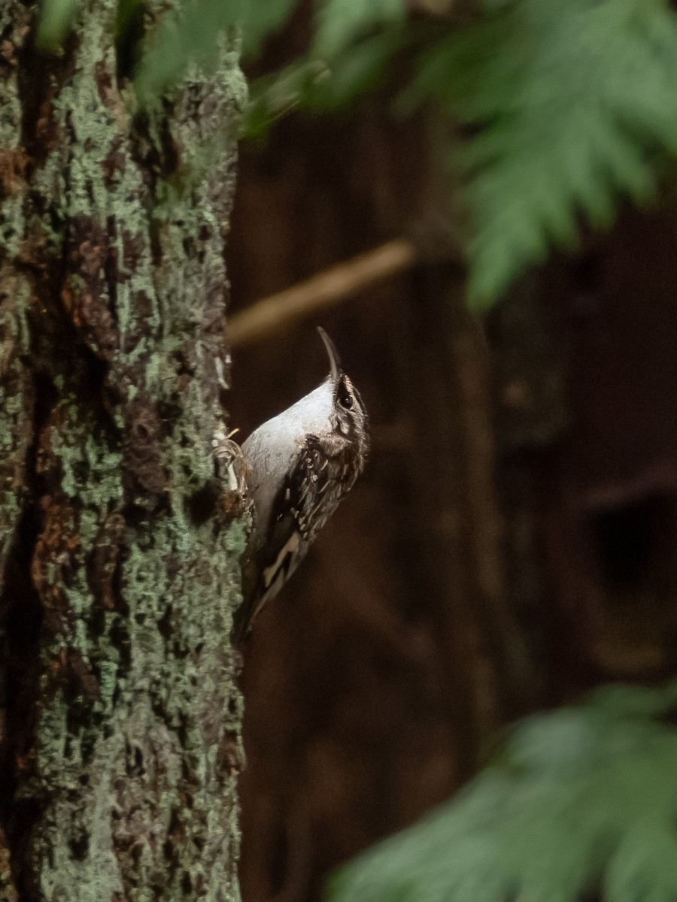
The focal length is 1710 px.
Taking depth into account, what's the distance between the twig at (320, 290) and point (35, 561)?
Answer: 301 millimetres
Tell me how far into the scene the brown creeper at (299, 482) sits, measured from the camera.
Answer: I'd estimate 587 millimetres.
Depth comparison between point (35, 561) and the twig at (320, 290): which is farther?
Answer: The twig at (320, 290), it's more distant.
